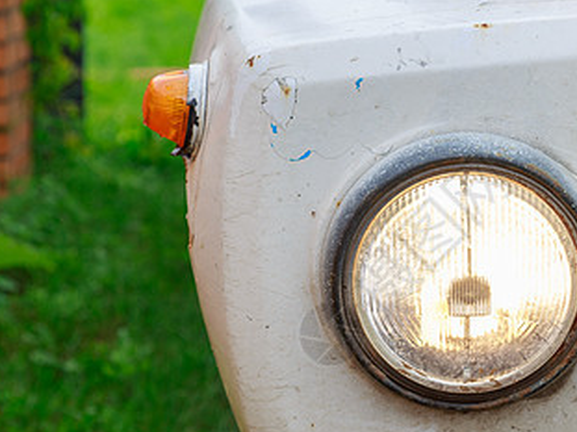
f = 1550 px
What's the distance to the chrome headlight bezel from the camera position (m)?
1.119m.
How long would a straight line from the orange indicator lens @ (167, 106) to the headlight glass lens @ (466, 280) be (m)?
0.288m.
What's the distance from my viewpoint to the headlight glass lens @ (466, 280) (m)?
1.118m.
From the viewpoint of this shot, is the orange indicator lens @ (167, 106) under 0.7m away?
No.
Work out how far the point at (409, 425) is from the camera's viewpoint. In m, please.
1.158m.
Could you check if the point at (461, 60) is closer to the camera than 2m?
Yes.
